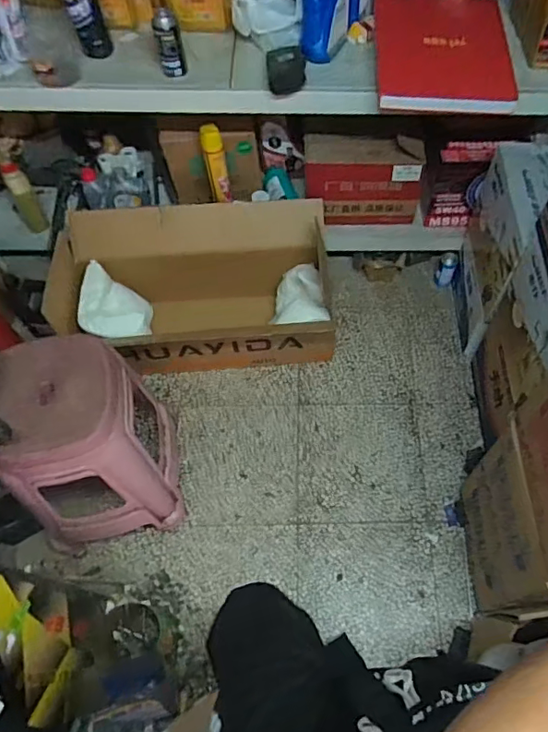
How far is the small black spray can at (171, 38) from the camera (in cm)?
128.6
